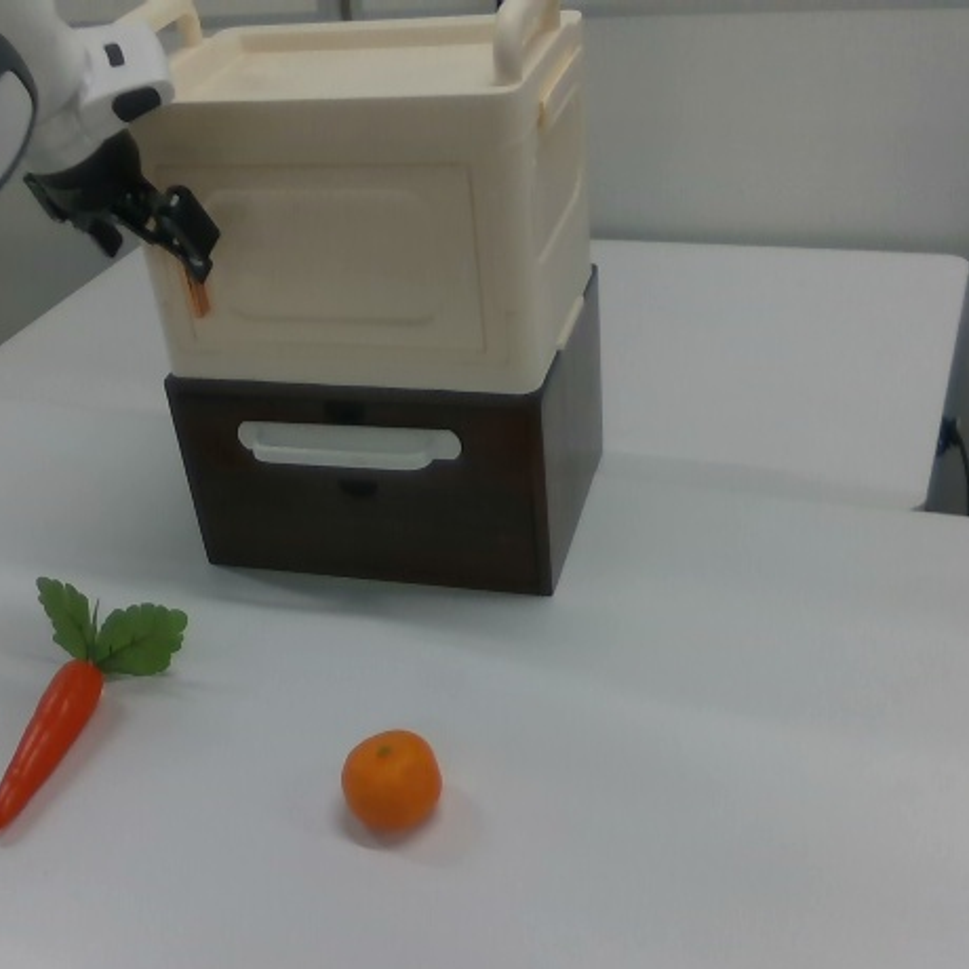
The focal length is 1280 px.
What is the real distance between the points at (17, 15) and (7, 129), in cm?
6.9
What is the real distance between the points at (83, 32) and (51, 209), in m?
0.173
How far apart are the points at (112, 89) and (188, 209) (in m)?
0.118
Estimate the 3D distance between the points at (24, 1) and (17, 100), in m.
0.060
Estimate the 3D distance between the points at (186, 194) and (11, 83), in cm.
19.1
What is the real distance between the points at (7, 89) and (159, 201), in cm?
18.7
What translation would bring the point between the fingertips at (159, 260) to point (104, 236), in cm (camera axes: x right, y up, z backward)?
-4.4, 1.8, 0.3
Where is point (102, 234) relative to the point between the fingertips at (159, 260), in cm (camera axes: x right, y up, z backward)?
-4.5, 1.9, 0.6
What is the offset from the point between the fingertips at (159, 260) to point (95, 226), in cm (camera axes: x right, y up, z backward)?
-4.8, 2.4, 1.6
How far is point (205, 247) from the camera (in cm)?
97.2
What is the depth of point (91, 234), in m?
1.029
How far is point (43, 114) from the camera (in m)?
0.830
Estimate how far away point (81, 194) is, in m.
0.909
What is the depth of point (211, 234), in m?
0.975
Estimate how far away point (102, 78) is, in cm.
85.1
